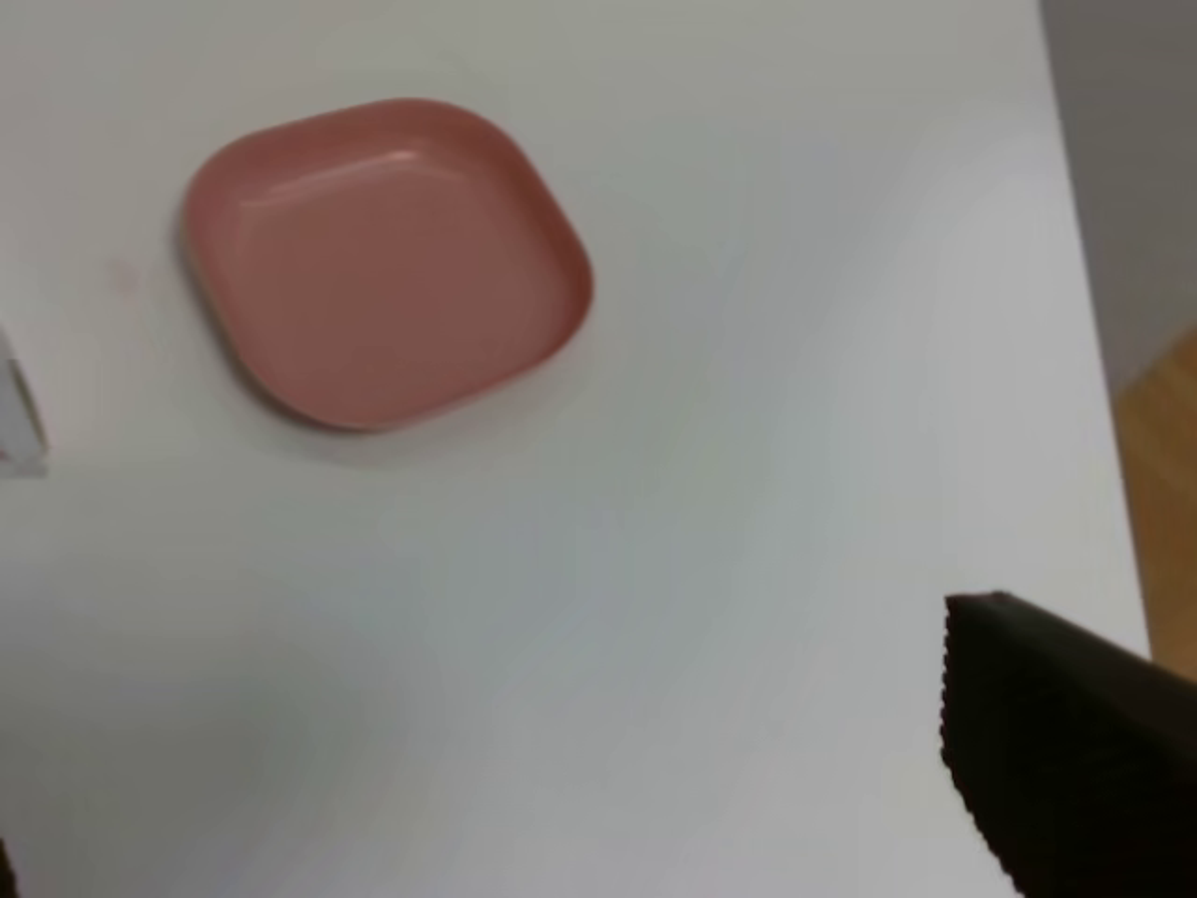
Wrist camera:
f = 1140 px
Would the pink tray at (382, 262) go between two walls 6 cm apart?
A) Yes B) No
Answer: B) No
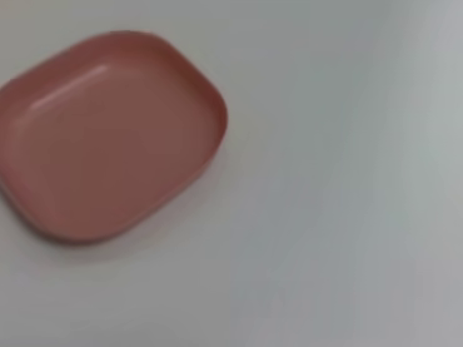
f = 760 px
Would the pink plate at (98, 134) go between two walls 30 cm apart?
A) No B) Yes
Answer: B) Yes
